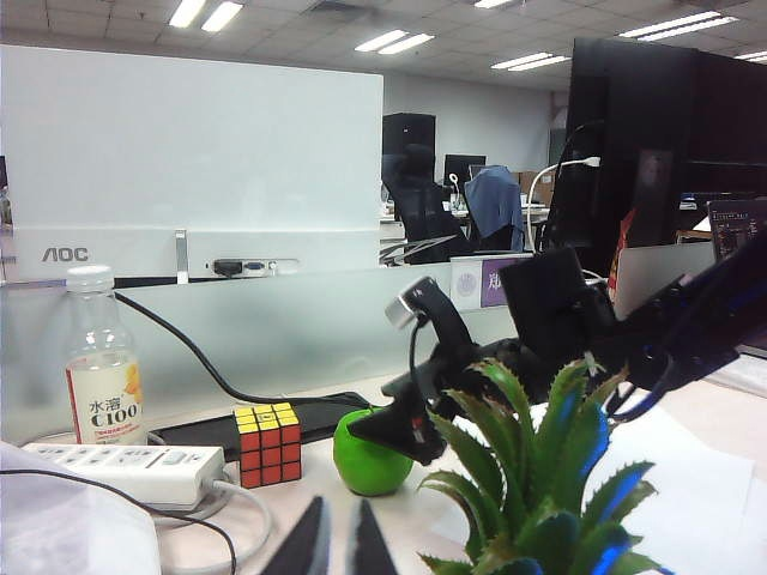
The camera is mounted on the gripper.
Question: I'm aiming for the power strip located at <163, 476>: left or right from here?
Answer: Left

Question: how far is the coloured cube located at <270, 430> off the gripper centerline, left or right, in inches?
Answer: Left 4.3 in

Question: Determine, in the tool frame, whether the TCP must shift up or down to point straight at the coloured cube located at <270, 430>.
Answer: Down

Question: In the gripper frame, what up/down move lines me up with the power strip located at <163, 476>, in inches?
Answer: Down 11.1 in

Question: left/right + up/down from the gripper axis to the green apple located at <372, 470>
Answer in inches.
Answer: Left 0.5 in; down 11.7 in

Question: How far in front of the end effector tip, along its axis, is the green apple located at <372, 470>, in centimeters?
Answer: ~28.2 cm

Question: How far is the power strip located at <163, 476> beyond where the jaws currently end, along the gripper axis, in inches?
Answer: ~10.2 in

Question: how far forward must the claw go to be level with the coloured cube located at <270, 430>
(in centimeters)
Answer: ~31.9 cm

